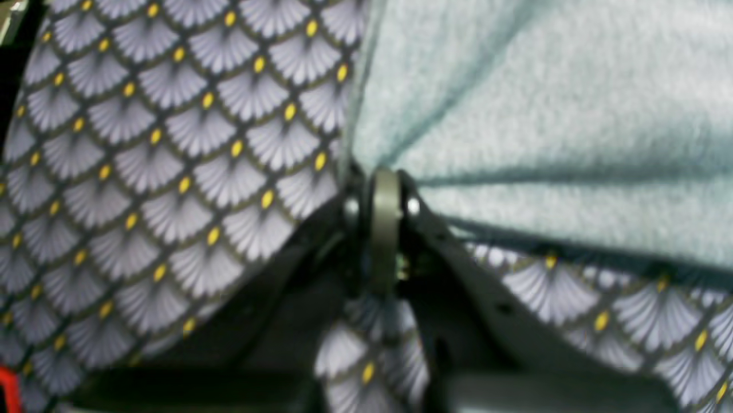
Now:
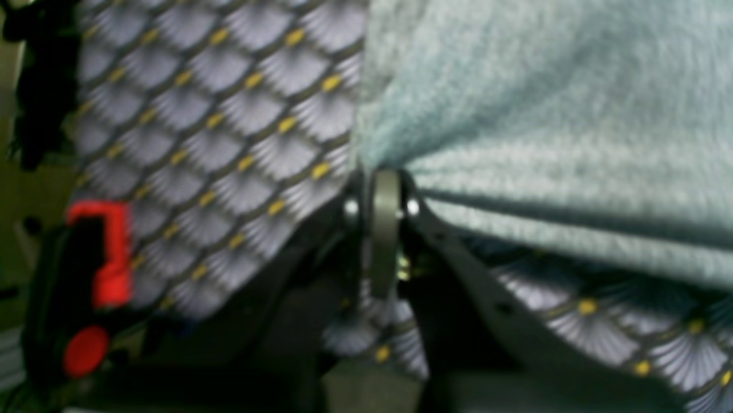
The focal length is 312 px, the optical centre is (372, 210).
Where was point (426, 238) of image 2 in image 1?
on the gripper
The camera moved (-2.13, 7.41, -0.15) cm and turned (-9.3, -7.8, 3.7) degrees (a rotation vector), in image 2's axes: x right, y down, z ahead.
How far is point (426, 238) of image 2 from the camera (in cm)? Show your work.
Match in image 1: it moves with the camera, so can't triangulate
Depth by eye ≈ 8.6 cm
